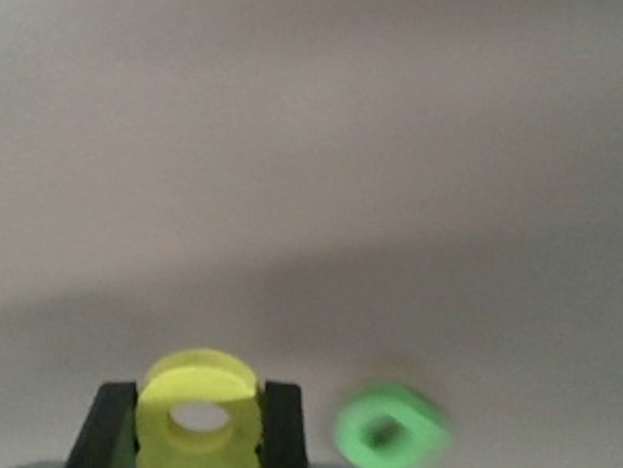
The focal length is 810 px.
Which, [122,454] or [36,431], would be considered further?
[36,431]

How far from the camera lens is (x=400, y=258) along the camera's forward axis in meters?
0.204

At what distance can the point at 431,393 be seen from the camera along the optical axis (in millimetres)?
224

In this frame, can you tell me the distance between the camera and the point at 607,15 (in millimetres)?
180

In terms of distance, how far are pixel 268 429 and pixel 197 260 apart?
6.6cm

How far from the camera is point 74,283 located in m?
0.203

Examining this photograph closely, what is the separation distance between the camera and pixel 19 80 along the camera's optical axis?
0.179m

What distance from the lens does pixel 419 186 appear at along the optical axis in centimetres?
19.6

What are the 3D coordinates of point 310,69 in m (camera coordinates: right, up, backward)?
(0.000, 0.037, -0.182)

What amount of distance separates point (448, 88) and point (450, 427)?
0.314 ft

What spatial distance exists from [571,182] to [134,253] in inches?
4.23

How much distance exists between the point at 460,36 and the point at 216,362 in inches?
3.51

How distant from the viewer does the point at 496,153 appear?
0.634 feet

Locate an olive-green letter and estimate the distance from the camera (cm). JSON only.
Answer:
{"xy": [387, 431], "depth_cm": 22.6}

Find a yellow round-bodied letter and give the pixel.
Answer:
(201, 416)

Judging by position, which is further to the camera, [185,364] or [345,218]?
[345,218]

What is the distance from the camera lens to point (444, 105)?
187 millimetres

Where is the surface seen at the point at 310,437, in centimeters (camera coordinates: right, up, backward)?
(-0.1, -5.5, -22.8)

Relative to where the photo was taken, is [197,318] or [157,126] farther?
[197,318]
